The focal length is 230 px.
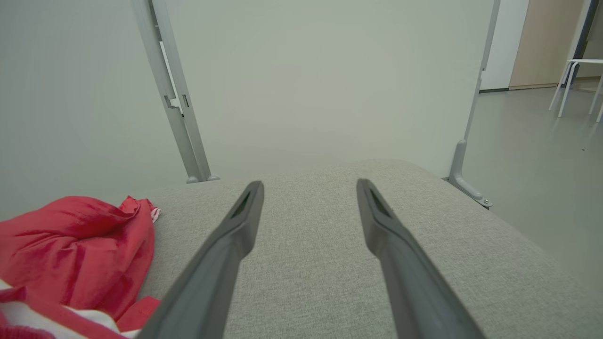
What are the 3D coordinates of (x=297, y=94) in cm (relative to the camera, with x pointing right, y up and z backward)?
(-1.0, 22.9, -71.8)

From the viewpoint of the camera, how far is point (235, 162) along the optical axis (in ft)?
2.544

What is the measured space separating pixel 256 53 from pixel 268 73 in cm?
6.1

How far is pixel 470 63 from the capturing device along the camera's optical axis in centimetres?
78.4

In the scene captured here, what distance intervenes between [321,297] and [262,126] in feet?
1.958

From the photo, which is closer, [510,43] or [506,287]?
[506,287]

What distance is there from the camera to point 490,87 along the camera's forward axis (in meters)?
3.006

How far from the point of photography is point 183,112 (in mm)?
681

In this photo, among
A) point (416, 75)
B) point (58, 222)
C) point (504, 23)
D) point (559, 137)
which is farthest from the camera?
point (504, 23)

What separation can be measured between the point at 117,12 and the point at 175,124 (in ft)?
1.009

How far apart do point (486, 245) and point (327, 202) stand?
0.680 ft

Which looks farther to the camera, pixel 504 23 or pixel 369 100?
pixel 504 23

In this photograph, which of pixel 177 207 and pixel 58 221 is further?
pixel 177 207

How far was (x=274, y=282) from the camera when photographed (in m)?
0.239

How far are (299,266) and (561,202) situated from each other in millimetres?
1227

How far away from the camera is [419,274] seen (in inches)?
2.51

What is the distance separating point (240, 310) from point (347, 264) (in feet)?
0.387

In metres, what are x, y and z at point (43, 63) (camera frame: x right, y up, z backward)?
(-0.679, 0.278, -0.571)

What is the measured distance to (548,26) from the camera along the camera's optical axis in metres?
2.637

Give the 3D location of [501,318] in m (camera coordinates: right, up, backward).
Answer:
(0.180, -0.134, -0.199)

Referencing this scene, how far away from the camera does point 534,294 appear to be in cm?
21.5

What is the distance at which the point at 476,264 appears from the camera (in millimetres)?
248

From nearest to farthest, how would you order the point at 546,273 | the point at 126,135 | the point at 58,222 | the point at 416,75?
the point at 58,222
the point at 546,273
the point at 126,135
the point at 416,75
